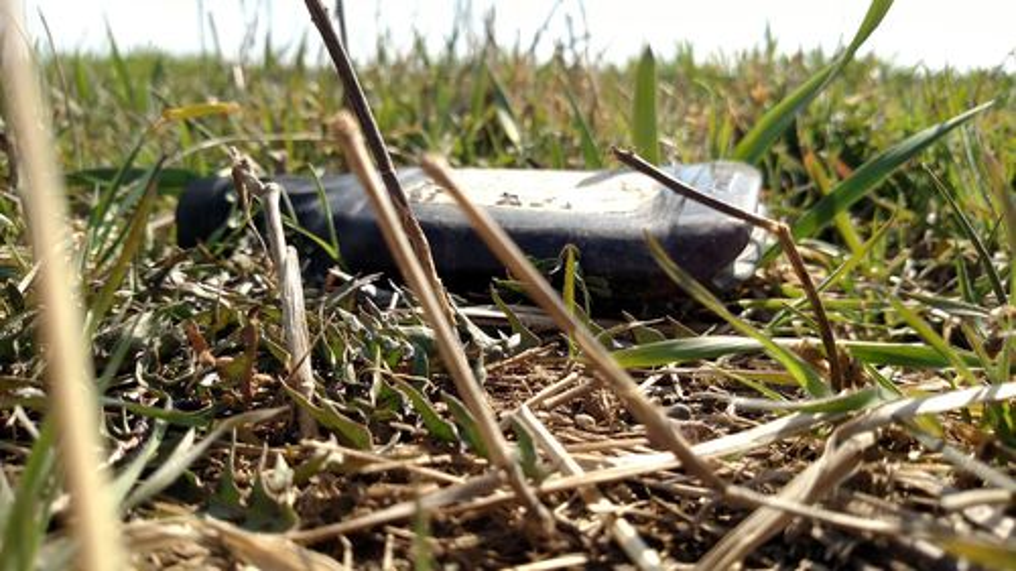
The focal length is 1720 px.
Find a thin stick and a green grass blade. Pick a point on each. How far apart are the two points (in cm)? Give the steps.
Thin stick: pixel (433, 311), depth ≈ 27.7 cm
Green grass blade: pixel (750, 348), depth ≈ 35.5 cm
Difference in the image plane ≈ 6.3 cm
Depth difference = 35.5 − 27.7 = 7.8 cm
Straight-line distance = √(difference in the image plane² + depth difference²) = √(6.3² + 7.8²) = 10.0 cm
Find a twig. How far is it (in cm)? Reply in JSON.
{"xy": [565, 482], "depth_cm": 30.7}
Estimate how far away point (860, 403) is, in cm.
31.9
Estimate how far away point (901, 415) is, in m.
0.313
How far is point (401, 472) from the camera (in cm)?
32.5
